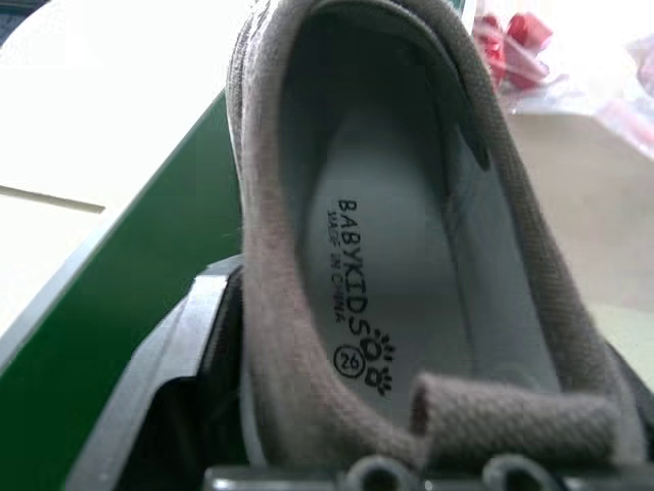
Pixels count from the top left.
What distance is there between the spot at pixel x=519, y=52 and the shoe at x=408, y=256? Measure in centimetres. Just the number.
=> 20.9
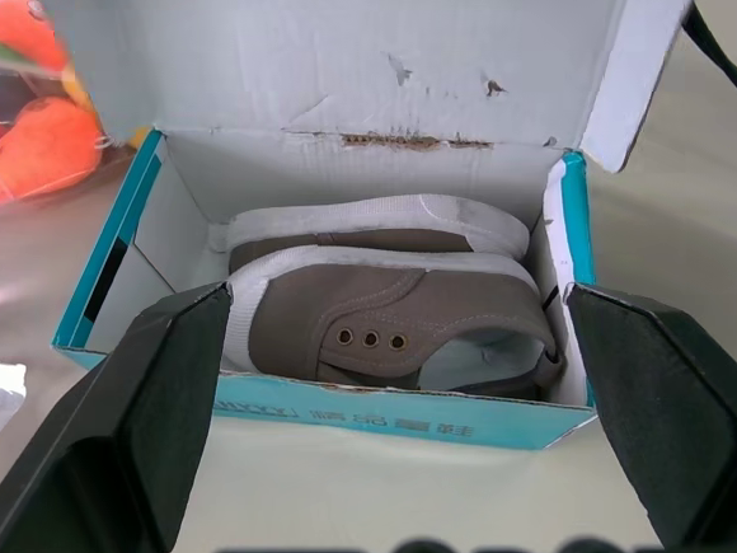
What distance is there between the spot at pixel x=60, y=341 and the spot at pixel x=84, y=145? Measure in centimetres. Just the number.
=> 18.1
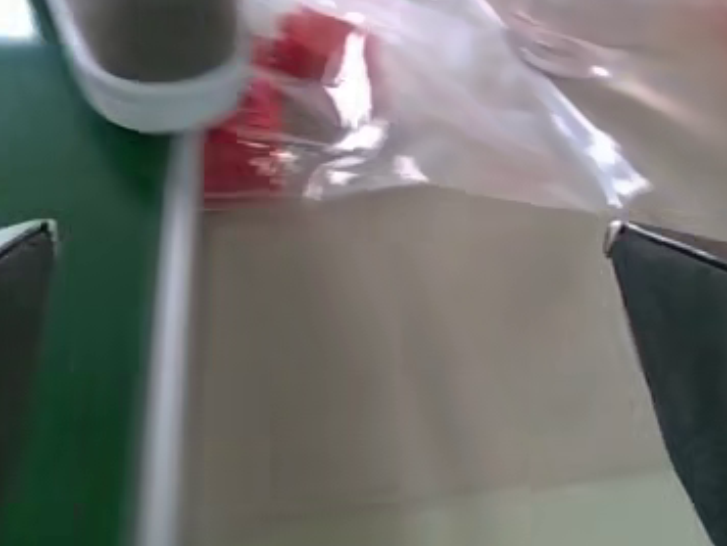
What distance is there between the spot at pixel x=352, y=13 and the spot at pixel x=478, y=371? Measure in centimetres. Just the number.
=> 19.0
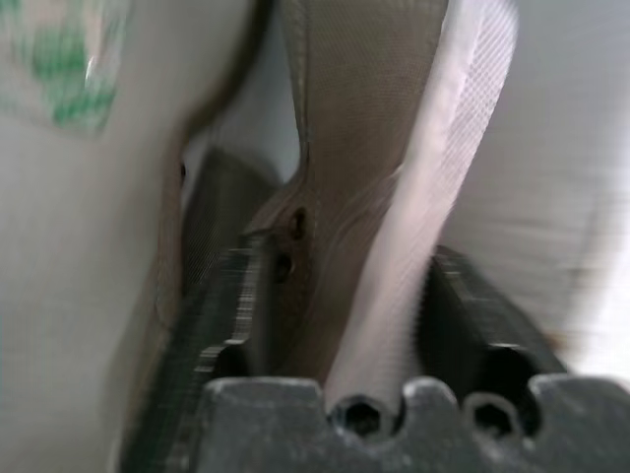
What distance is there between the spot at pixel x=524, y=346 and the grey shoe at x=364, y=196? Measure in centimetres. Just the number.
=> 4.0
